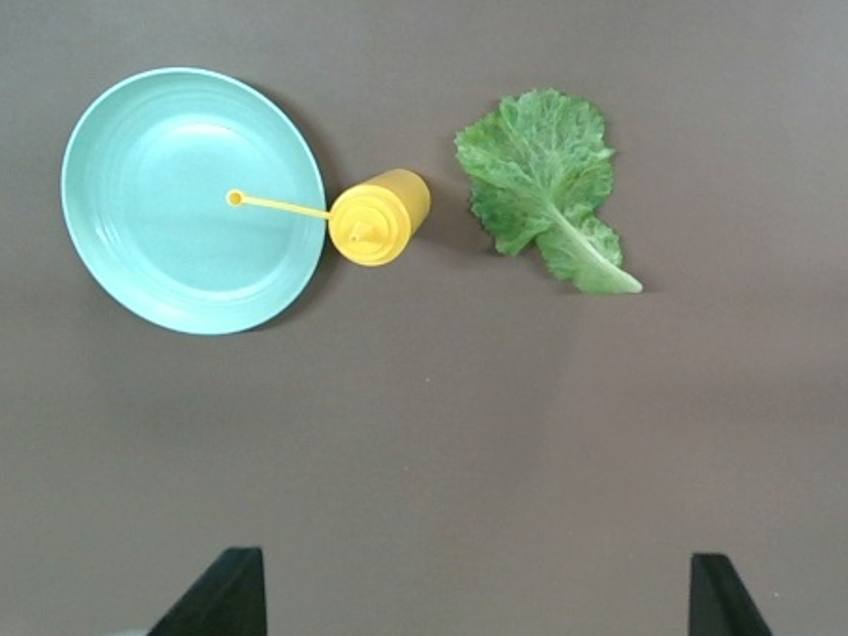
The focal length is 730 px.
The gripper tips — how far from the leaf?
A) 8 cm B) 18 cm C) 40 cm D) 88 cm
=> C
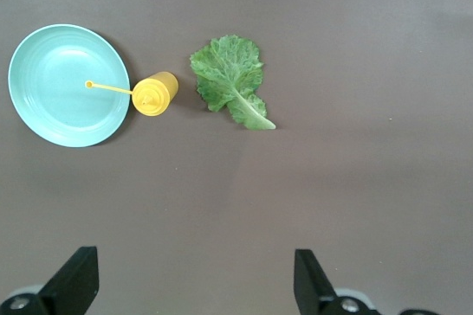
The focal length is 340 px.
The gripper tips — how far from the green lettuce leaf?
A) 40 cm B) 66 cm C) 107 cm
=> A
